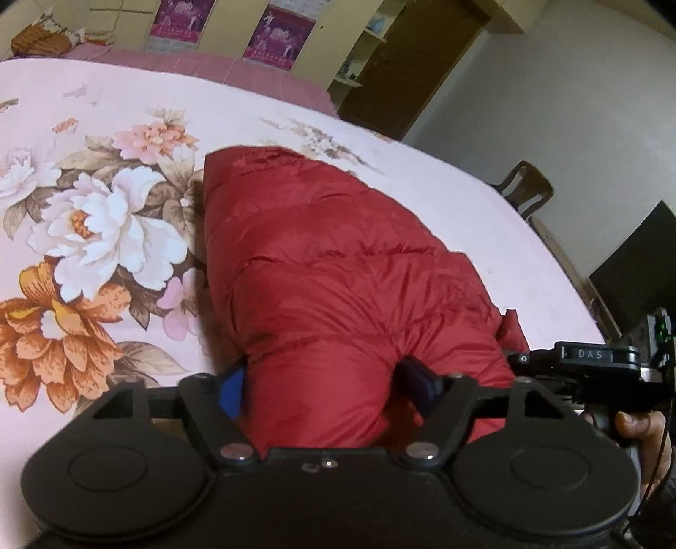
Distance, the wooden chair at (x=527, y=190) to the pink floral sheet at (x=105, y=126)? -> roughly 8.2 feet
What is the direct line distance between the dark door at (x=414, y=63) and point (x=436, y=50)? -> roughly 1.0 feet
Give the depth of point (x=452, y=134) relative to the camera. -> roughly 8.9 feet
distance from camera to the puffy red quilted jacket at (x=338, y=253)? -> roughly 0.5 feet
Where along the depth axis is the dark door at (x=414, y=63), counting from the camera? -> roughly 8.1 feet
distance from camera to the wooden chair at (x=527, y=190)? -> roughly 6.5 feet
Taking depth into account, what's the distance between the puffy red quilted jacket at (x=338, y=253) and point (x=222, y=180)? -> roughly 0.3 feet
